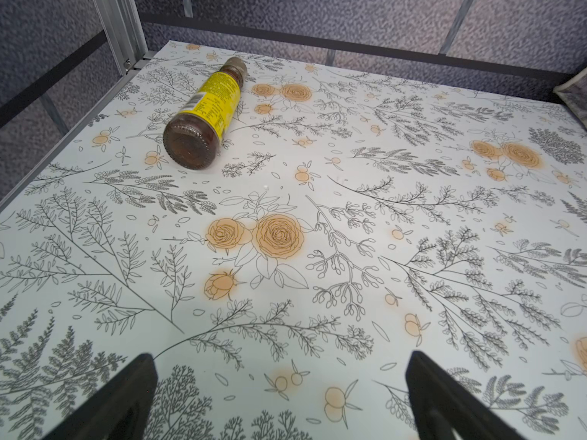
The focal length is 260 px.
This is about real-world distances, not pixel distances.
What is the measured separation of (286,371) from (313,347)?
2.0cm

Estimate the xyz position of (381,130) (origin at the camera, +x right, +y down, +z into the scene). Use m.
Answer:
(0.096, -0.093, 0.294)

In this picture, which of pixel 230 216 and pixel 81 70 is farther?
pixel 81 70

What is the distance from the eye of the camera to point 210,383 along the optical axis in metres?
0.14

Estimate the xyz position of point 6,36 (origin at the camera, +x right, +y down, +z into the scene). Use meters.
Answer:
(-0.264, -0.158, 0.218)

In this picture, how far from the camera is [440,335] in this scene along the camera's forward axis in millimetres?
172

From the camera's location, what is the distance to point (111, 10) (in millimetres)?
321

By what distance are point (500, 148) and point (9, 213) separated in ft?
1.51

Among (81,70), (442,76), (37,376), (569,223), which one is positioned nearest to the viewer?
(37,376)

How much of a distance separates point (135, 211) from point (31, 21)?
229mm

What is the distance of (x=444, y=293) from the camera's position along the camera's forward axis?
18.9 centimetres

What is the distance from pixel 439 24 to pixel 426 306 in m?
0.34

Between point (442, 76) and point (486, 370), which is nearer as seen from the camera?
point (486, 370)

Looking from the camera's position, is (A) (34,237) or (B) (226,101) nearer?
(A) (34,237)

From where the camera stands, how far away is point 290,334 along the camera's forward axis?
15.9cm

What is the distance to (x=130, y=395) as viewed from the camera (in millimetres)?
79

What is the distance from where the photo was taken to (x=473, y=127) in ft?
1.05

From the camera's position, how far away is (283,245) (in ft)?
0.64

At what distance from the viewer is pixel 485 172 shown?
27.4 cm

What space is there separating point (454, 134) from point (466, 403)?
0.31 metres

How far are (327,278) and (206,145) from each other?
133mm

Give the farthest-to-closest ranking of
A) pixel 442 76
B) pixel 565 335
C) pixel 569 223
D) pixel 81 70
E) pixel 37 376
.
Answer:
pixel 442 76 → pixel 81 70 → pixel 569 223 → pixel 565 335 → pixel 37 376

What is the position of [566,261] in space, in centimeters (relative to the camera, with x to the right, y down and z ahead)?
(21.7, 3.1, 22.1)
